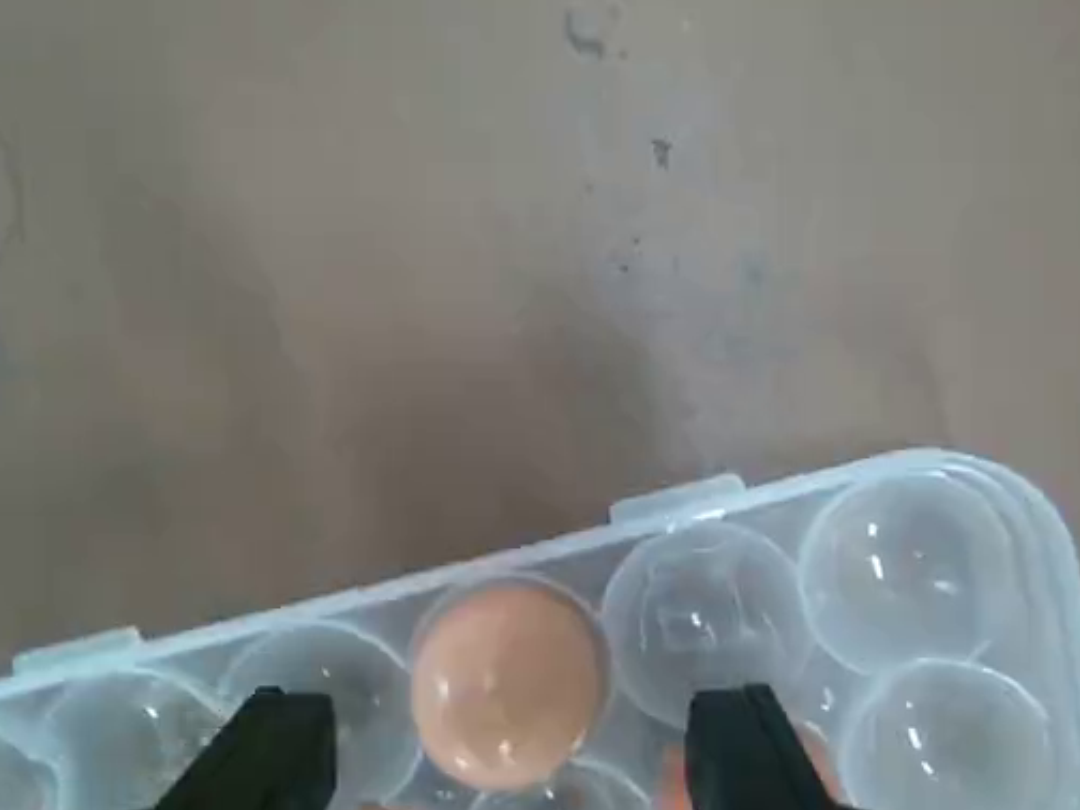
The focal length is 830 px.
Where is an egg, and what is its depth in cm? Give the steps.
Location: (508, 667)
Edges: (508, 581), (508, 787)
Span in pixels = 787 - 581 = 206 px
Actual span ~ 4.4 cm
Distance from the camera = focal length * actual span / span in pixels = 830 * 4.4 / 206 = 17.7 cm
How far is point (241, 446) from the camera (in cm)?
22.1
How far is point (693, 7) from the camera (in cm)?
20.7
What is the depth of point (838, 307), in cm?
21.4
